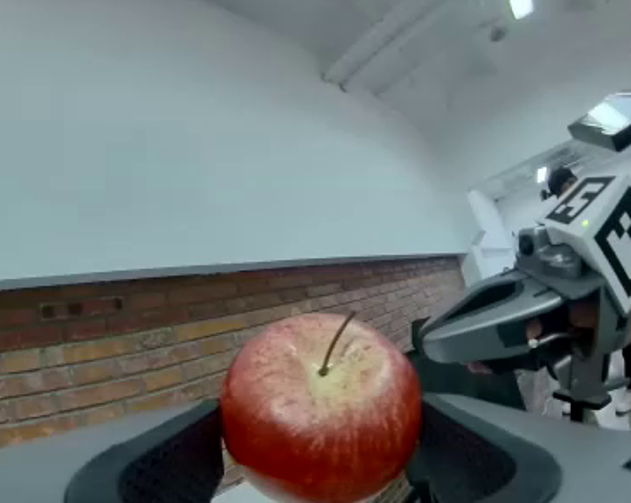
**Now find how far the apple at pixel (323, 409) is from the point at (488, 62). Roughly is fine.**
402cm

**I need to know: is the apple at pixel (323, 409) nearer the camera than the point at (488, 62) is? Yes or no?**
yes

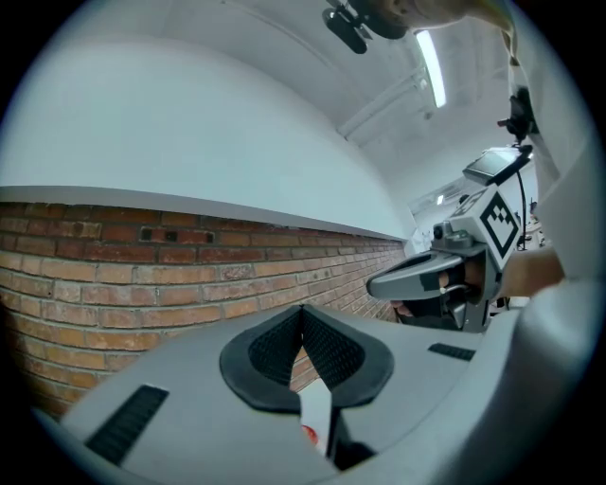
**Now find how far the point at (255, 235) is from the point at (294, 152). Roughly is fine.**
46cm

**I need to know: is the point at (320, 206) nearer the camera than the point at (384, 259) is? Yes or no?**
yes

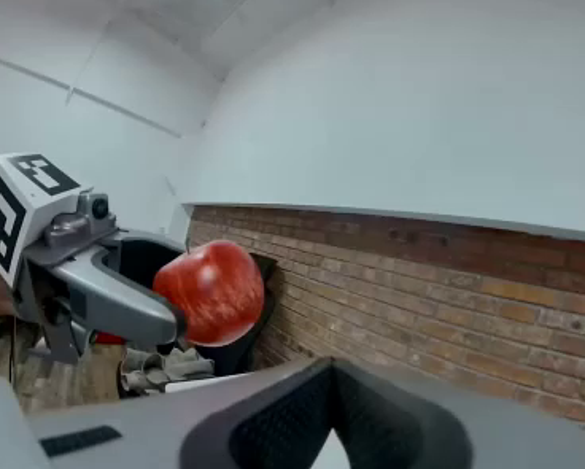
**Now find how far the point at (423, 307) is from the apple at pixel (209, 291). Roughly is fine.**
75cm

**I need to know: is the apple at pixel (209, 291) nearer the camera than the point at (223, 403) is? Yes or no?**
no

